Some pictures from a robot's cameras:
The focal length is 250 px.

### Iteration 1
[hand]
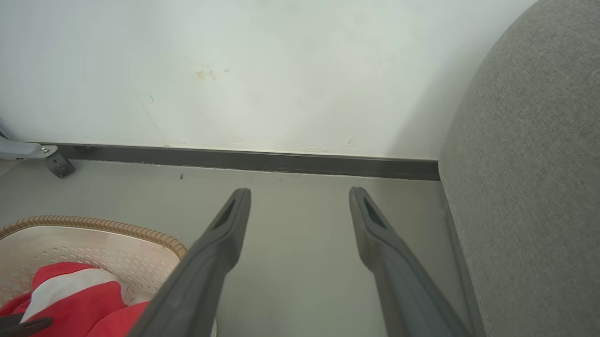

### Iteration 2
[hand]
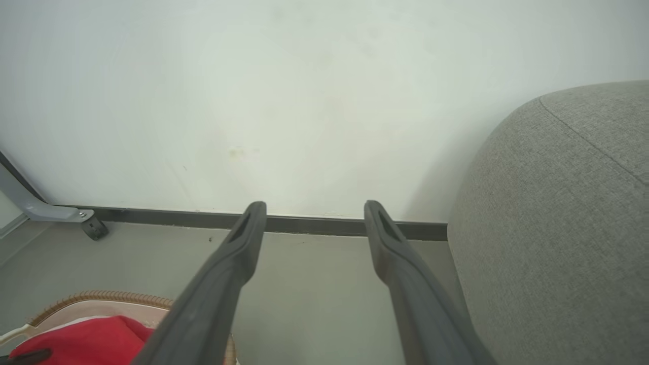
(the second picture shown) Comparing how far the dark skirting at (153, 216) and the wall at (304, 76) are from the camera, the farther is the dark skirting.
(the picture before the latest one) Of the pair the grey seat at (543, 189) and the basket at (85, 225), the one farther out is the basket.
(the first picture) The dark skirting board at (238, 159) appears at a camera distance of 516 millimeters.
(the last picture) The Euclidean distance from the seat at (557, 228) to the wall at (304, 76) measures 326 millimeters.
